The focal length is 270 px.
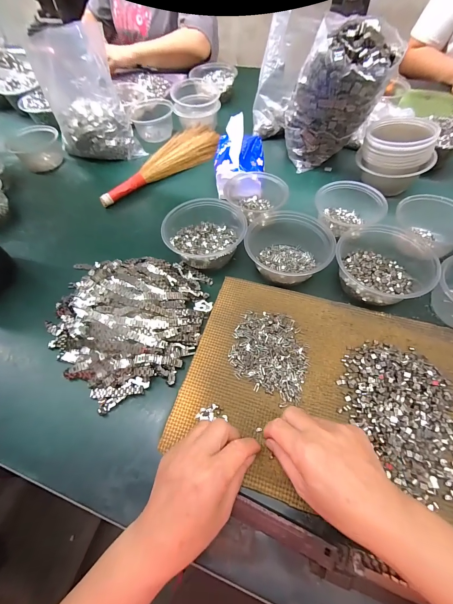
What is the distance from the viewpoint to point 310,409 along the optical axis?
0.323 metres

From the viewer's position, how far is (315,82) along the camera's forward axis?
0.476m

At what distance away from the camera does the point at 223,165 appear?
20.31 inches

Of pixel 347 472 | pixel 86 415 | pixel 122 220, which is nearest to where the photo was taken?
pixel 347 472

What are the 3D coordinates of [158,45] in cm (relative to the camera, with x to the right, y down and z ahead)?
(-20.7, -78.2, 80.9)

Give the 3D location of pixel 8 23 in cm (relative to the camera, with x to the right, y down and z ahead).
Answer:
(-105.4, -134.4, 128.1)

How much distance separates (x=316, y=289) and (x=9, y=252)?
1.774ft

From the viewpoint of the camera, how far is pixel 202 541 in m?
0.225

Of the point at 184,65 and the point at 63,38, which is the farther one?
the point at 184,65

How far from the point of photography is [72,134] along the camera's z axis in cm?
56.8

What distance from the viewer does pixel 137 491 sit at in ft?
0.975

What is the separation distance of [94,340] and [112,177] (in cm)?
44.6

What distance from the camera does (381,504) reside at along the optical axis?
209 mm

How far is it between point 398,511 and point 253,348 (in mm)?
207

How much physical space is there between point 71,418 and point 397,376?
16.29 inches

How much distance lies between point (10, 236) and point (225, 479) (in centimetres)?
58.0

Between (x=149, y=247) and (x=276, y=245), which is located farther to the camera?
(x=149, y=247)

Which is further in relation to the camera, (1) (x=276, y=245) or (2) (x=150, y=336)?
(1) (x=276, y=245)

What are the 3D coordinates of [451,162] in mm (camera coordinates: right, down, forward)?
(463, -287, 546)

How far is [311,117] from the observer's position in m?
0.529

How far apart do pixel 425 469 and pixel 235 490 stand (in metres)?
0.204

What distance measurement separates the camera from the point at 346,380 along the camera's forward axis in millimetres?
337

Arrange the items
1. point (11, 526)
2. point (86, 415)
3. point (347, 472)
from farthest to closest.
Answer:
point (11, 526) > point (86, 415) > point (347, 472)
